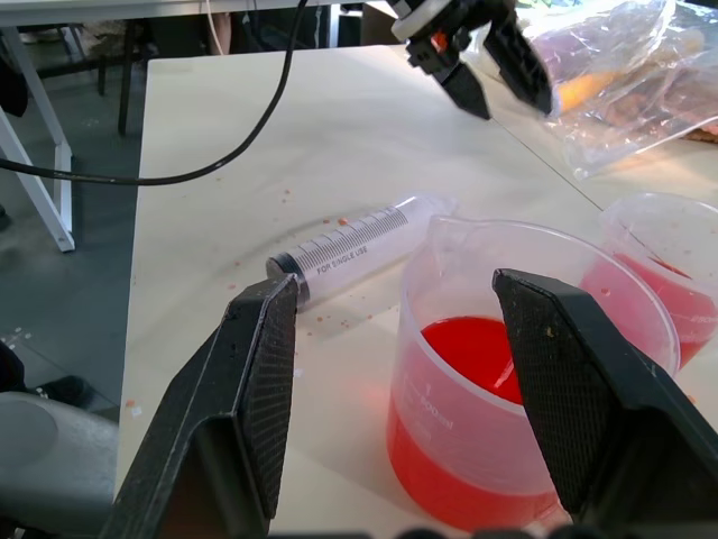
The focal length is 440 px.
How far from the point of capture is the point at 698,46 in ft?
1.526

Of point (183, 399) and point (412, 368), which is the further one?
point (412, 368)

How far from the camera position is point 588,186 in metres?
0.405

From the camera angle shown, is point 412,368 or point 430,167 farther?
point 430,167

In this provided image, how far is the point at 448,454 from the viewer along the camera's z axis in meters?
0.159

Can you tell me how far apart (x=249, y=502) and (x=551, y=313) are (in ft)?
0.187

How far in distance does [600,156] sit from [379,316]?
29.2 centimetres

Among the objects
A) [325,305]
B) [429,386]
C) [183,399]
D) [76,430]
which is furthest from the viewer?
[76,430]

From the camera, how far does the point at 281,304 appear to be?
84 millimetres

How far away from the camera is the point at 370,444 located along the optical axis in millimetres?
214

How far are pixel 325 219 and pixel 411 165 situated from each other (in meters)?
0.114

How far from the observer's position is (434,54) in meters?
0.357

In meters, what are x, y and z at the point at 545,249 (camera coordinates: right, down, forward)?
(0.081, -0.008, 0.186)

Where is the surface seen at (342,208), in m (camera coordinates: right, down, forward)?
(-0.008, -0.049, 0.360)

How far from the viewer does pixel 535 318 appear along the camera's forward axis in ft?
0.265

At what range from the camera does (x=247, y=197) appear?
0.366 meters

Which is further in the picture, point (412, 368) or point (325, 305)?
point (325, 305)

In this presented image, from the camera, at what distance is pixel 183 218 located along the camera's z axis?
343 mm

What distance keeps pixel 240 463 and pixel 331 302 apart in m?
0.221

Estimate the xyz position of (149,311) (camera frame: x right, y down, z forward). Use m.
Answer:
(-0.125, 0.026, 0.272)

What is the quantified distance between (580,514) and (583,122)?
1.544 feet

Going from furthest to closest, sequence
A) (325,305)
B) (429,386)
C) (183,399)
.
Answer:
1. (325,305)
2. (429,386)
3. (183,399)

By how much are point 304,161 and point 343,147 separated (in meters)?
0.046
